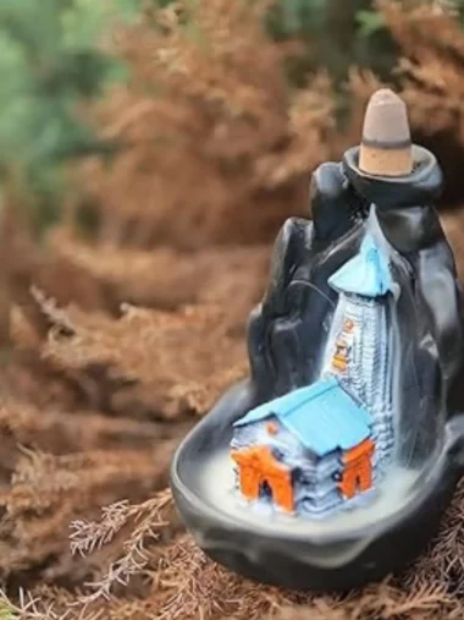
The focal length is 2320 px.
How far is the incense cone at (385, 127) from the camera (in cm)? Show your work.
Edge pixels: (385, 88), (385, 177)
Actual span ≈ 2.2 cm
Span in the image = 177 − 88 = 89 px
Distance = focal length × actual span / span in the image = 2320 × 2.2 / 89 = 57.3 cm
